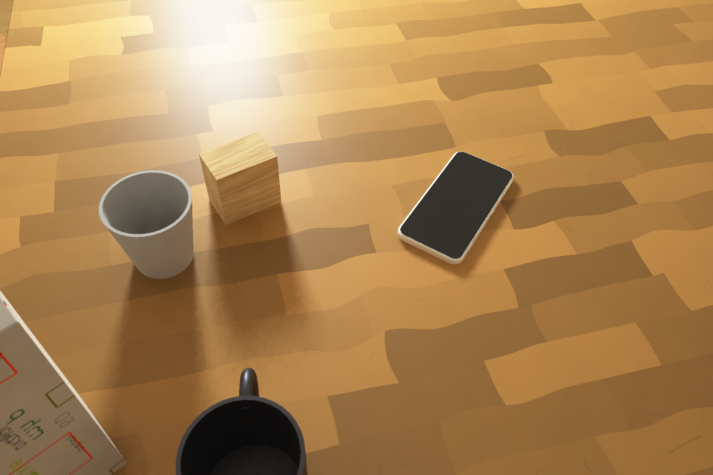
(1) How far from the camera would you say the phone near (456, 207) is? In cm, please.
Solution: Around 63.4 cm
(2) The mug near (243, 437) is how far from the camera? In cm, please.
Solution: Around 45.8 cm
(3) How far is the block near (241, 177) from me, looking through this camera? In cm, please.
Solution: Around 58.4 cm
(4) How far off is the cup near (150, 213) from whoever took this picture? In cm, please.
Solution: Around 58.3 cm
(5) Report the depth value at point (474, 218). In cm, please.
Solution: Around 62.5 cm
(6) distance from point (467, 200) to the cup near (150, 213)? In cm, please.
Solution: Around 32.3 cm
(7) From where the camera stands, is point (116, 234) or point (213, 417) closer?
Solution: Point (213, 417)
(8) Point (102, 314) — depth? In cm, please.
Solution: Around 54.7 cm
